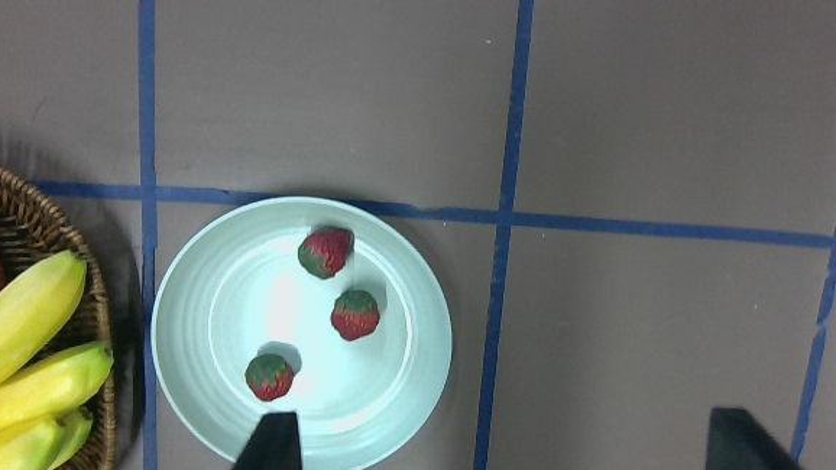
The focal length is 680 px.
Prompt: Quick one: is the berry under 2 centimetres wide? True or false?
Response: false

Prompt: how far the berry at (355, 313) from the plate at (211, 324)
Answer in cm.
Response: 10.3 centimetres

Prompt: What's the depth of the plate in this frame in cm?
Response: 46.1 centimetres

